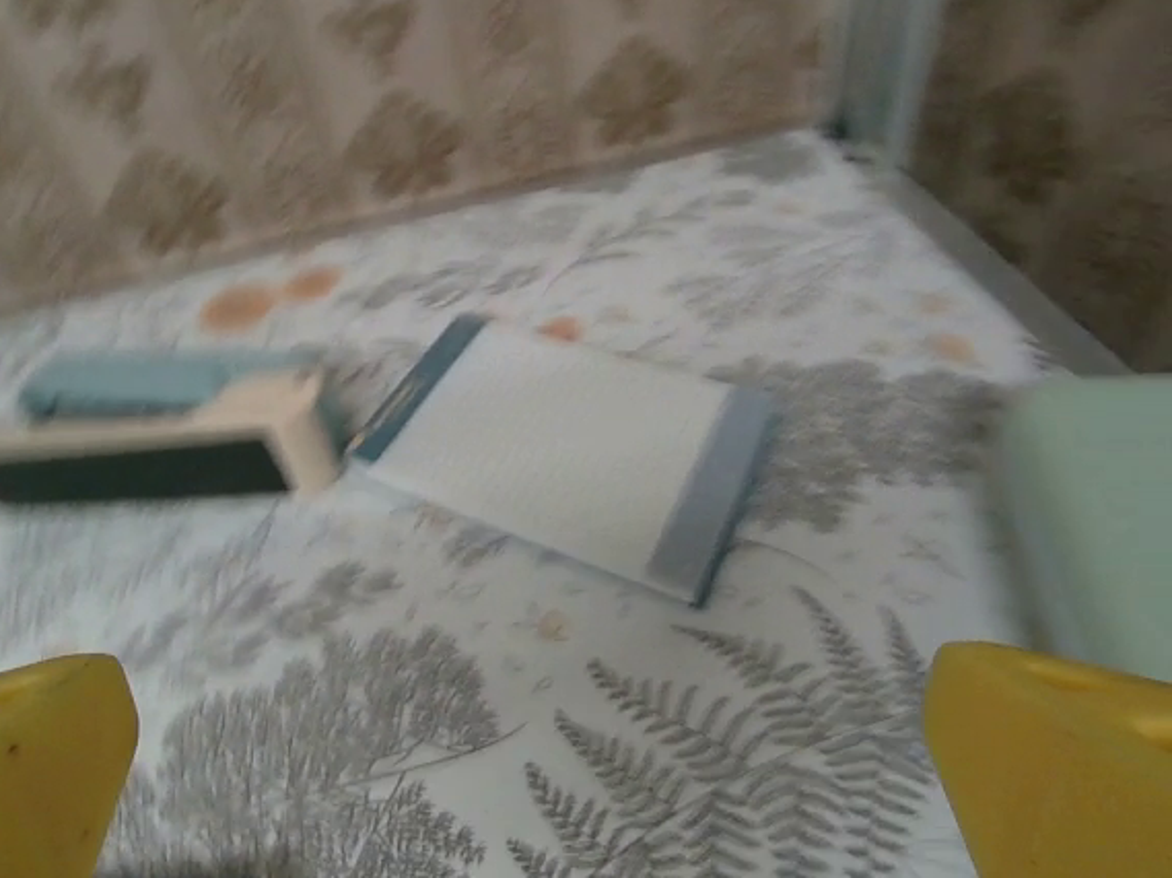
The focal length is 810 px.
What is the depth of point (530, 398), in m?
0.33
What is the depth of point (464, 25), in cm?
43.3
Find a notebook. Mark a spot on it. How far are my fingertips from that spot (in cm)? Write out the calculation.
Where the fingertips would meet: at (529, 689), depth: about 9.3 cm
Notebook: at (555, 448), depth: about 31.0 cm
Ahead = object depth - fingertip depth = 31.0 - 9.3 = 21.7 cm
Right of the fingertips: about 1.3 cm
Down from the fingertips: about -1.0 cm
Straight-line distance = sqrt(ahead^2 + right^2 + down^2) = sqrt(21.7^2 + 1.3^2 + (-1.0)^2) = 21.8 cm
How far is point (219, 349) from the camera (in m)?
0.40
